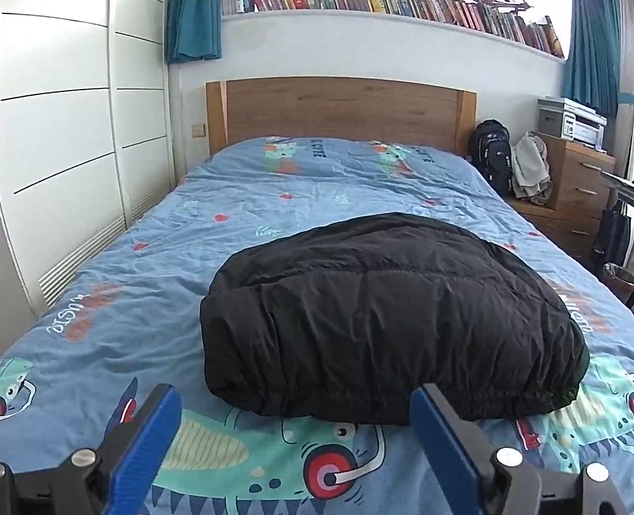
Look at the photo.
Tell me how far into the scene pixel [515, 478] sits, measured from the camera. Reply in plain English.
Answer:
Judging by eye, pixel [515, 478] is 6cm from the camera.
What distance separates pixel [309, 236] from pixel [164, 309]? Reply in plain English.
Answer:
The segment joining pixel [309, 236] and pixel [164, 309] has a length of 30cm.
If you stretched a string from pixel [269, 85] straight to pixel [348, 298], how long would it be? Reply in plain English.
Answer:
distance from pixel [269, 85] to pixel [348, 298] is roughly 173cm
